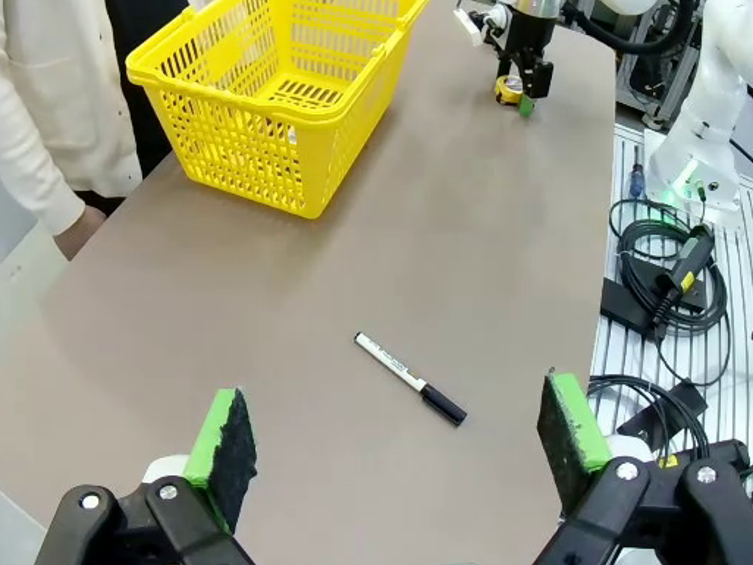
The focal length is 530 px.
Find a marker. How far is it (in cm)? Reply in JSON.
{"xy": [432, 395], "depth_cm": 49.2}
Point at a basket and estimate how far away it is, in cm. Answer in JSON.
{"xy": [269, 82], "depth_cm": 79.7}
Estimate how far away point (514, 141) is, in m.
0.769
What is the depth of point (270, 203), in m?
0.628
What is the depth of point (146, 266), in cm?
57.3
